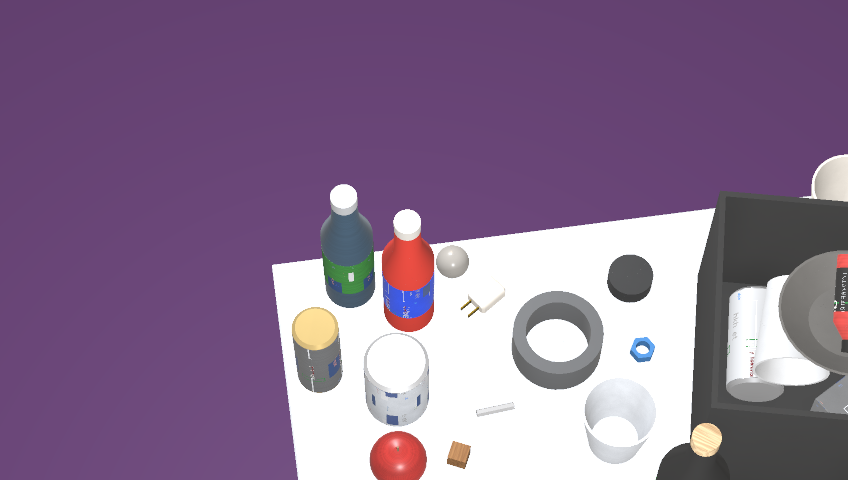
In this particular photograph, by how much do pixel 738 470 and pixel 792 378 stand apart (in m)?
0.124

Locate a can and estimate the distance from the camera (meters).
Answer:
(396, 379), 2.377 meters

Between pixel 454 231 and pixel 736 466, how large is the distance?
1224 mm

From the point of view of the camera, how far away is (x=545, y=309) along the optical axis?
2.499 m

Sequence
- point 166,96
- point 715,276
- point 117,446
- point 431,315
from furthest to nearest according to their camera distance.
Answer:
point 166,96
point 117,446
point 431,315
point 715,276

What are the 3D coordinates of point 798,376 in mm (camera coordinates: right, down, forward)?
(427, 156, 2422)

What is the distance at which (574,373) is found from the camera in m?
2.453

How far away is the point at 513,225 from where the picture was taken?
355.0cm

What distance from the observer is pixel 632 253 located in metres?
2.568

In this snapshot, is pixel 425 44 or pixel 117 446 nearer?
pixel 117 446

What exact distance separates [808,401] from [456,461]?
0.419m

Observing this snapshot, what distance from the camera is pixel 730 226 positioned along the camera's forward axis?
241.8 centimetres

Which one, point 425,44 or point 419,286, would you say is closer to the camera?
point 419,286

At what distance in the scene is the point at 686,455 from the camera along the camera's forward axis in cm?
218.6

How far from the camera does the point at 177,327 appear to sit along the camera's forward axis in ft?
11.378

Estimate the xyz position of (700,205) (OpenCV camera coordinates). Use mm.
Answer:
(464, -58, 3566)

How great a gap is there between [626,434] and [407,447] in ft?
0.858

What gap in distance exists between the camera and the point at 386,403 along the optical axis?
2406mm
